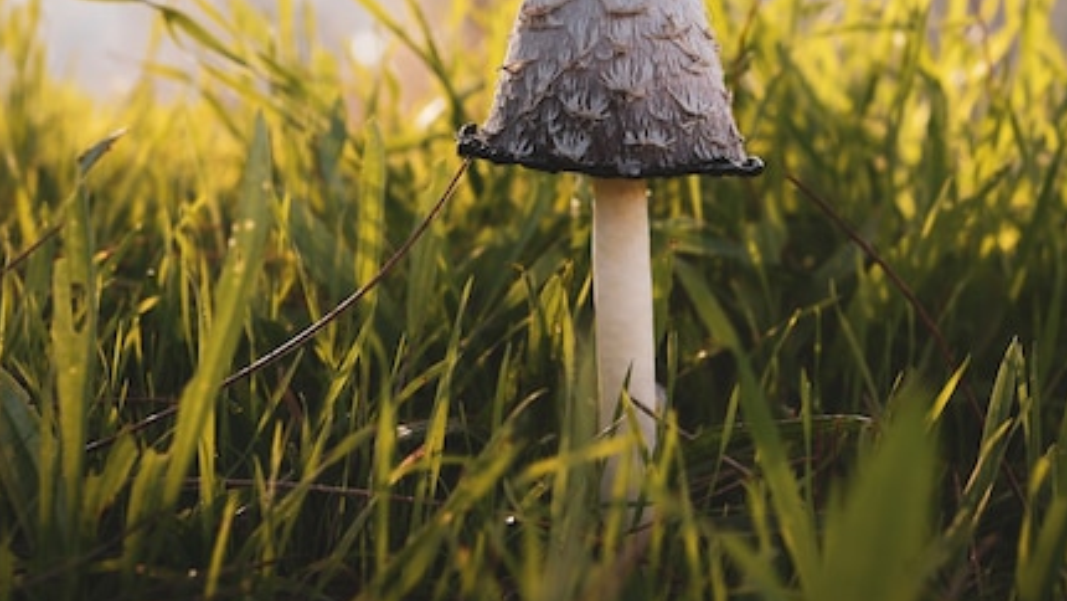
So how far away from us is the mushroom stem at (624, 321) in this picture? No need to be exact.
31 centimeters.

